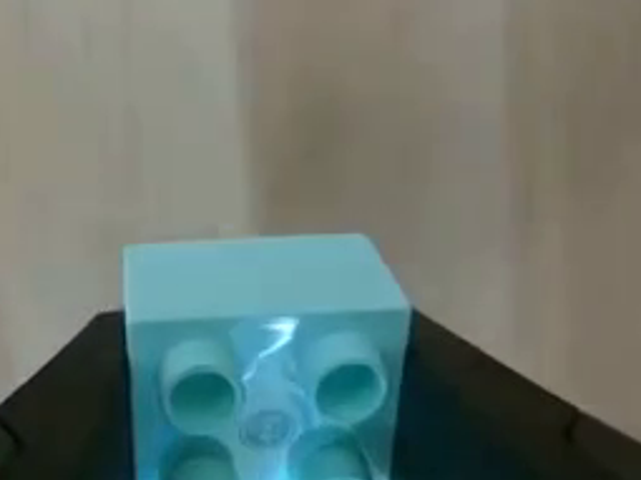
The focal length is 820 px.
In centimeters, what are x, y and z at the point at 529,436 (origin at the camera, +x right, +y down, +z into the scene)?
(1.8, 1.7, 7.5)

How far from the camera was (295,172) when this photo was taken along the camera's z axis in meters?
0.129

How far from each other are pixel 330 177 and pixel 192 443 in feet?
0.175

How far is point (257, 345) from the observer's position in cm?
8.9

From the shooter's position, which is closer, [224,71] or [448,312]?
[224,71]

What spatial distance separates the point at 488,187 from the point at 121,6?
0.067m

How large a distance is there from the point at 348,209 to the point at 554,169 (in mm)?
36

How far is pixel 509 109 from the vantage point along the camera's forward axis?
0.448ft

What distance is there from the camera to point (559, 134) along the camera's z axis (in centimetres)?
14.1

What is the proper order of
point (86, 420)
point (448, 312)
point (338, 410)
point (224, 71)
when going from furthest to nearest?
point (448, 312), point (224, 71), point (338, 410), point (86, 420)

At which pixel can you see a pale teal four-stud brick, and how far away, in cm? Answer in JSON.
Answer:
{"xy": [267, 425], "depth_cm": 9.3}

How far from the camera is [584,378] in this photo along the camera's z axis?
0.526 ft

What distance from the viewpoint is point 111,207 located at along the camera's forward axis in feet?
0.398

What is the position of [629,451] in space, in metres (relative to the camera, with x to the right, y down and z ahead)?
(0.025, 0.017, 0.073)

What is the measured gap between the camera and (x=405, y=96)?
13.0cm

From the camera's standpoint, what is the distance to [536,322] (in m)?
0.153

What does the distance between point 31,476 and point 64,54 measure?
69mm
